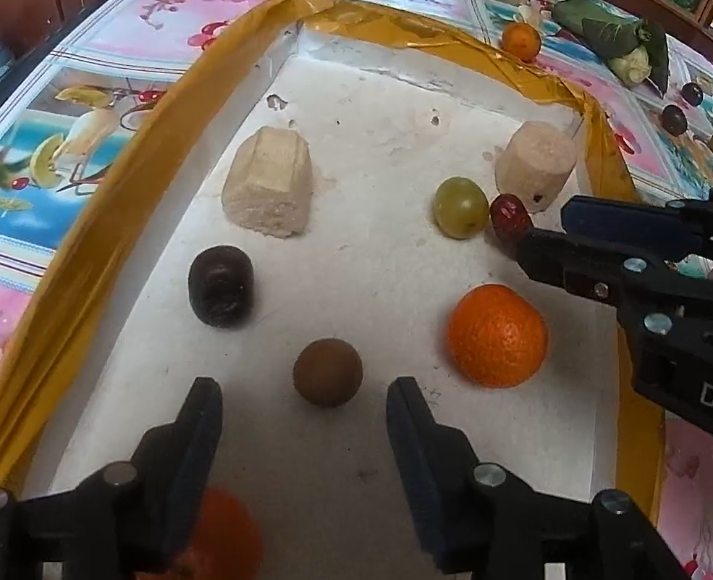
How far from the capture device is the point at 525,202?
198 mm

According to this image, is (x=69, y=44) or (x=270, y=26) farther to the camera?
(x=69, y=44)

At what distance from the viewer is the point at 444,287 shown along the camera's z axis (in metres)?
0.173

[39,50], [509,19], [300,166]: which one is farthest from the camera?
[509,19]

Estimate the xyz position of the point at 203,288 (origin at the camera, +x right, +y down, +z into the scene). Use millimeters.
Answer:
(-47, 0, 131)

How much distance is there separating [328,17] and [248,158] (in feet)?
0.383

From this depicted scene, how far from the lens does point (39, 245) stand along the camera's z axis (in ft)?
0.491

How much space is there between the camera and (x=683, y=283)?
9.3cm

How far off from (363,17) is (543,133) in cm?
11.2

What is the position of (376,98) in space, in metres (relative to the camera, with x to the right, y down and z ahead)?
(0.012, -0.102, 0.224)

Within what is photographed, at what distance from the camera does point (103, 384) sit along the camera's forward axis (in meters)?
0.127

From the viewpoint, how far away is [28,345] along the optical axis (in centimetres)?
9.1

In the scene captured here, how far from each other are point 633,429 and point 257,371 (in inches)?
5.28

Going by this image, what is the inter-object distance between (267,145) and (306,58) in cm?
11.0

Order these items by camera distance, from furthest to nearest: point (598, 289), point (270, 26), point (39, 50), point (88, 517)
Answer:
point (39, 50)
point (270, 26)
point (598, 289)
point (88, 517)

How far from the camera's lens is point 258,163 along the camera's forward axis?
0.489ft

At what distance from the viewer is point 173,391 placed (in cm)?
13.2

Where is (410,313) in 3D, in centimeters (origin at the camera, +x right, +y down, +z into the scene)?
(2.0, 0.9, 16.4)

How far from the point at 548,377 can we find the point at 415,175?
10.7cm

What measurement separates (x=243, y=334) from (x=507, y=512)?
4.13 inches

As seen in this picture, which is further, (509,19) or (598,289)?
(509,19)

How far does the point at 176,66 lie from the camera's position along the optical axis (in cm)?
22.7
